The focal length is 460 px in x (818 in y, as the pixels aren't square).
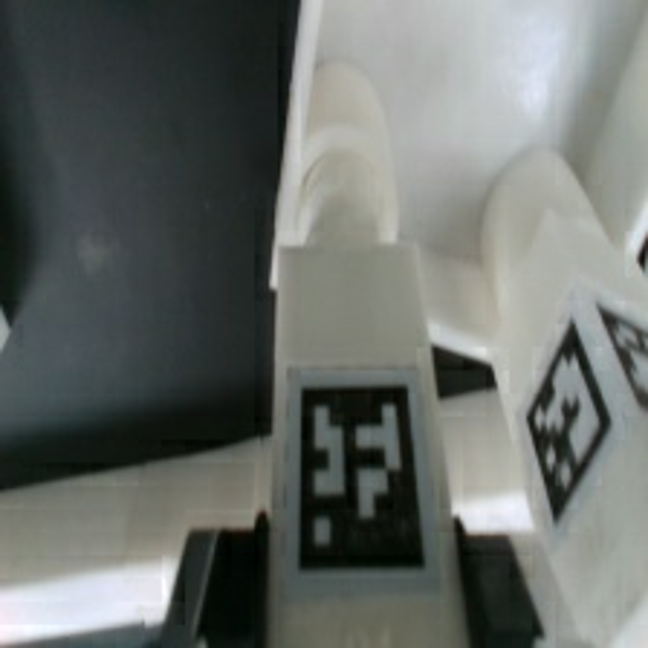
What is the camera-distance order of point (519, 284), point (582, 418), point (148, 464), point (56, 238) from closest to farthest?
point (582, 418)
point (519, 284)
point (56, 238)
point (148, 464)

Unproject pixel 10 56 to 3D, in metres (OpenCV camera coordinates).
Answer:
(-0.097, -0.045, 0.139)

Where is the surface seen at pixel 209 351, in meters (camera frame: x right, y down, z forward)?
(-0.047, 0.007, 0.180)

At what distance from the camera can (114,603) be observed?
0.18 m

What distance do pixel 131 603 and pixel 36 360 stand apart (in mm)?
66

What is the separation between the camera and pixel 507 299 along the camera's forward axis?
14.5 centimetres

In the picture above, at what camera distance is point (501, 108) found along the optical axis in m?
0.15

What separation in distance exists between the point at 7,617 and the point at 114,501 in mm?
51

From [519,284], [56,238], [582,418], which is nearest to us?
[582,418]

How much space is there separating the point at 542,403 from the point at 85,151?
14.6cm

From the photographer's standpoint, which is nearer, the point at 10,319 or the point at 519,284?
the point at 519,284

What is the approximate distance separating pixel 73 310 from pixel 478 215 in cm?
15.0

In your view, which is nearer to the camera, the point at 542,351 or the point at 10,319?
the point at 542,351

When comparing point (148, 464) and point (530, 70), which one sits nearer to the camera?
point (530, 70)

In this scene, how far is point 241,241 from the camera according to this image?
163 mm

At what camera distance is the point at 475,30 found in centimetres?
13.8

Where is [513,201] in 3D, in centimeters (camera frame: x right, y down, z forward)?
(6.1, -2.2, 15.2)

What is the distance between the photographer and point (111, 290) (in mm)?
170

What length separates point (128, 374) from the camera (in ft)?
0.60

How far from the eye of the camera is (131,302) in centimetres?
17.2

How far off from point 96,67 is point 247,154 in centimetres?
4.7

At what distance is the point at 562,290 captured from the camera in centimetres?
12.0

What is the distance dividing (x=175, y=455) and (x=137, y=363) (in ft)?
0.10
